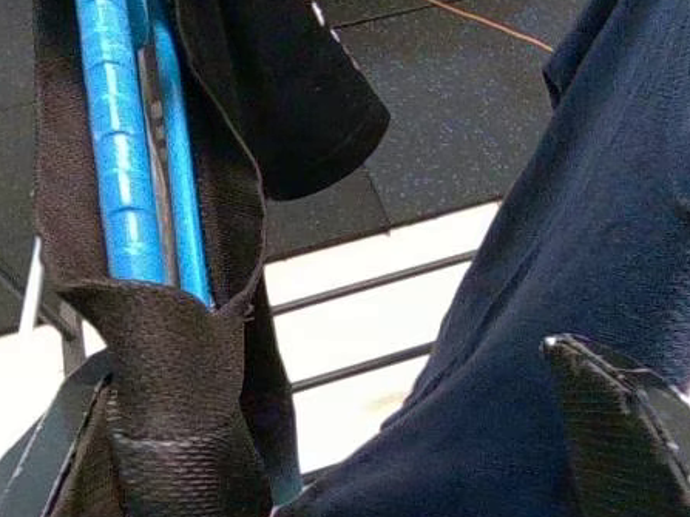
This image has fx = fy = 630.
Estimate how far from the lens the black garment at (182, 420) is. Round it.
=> 8 centimeters.
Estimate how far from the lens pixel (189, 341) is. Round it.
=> 8 centimeters.
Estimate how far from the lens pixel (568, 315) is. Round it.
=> 11 centimeters.
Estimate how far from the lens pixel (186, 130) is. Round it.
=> 14 centimeters.
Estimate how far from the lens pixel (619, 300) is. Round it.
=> 12 centimeters.
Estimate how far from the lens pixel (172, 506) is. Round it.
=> 8 centimeters.
